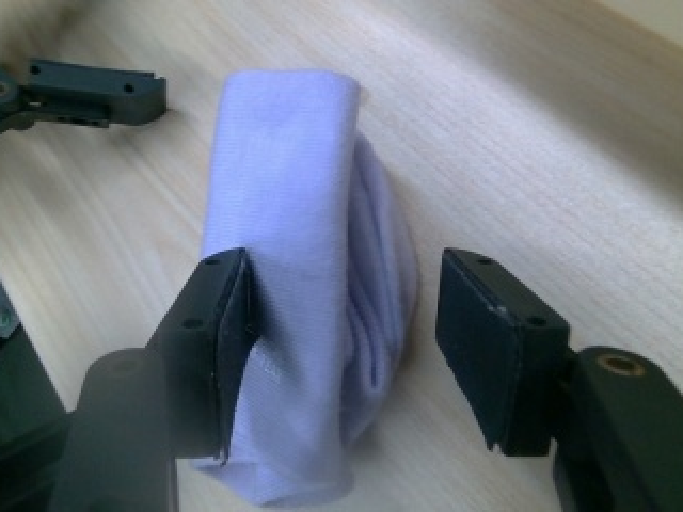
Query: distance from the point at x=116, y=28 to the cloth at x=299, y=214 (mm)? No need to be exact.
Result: I get 140 mm.
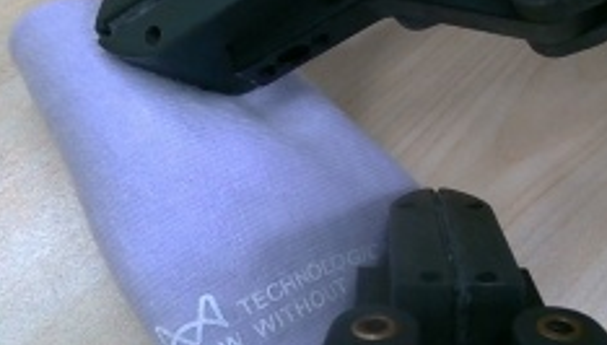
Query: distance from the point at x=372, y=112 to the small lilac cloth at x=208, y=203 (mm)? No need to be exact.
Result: I get 57 mm.
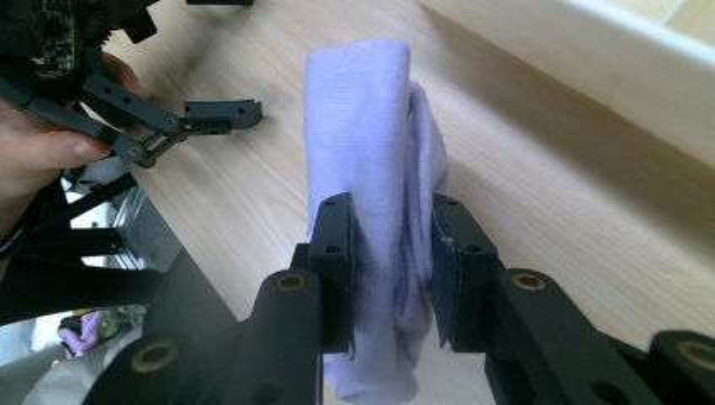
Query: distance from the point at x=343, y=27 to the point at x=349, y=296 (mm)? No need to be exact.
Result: I get 160 mm.
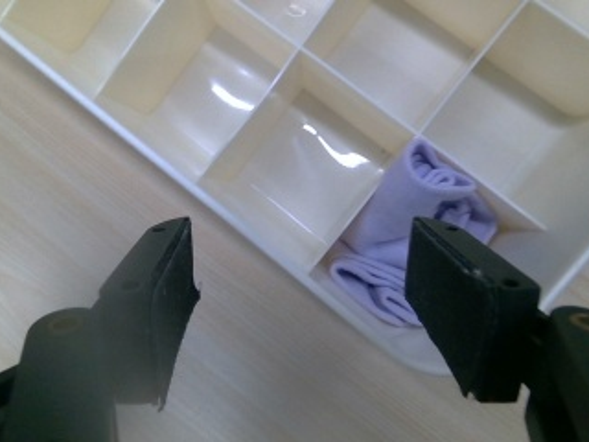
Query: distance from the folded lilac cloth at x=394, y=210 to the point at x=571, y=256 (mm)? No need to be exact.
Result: I get 55 mm.
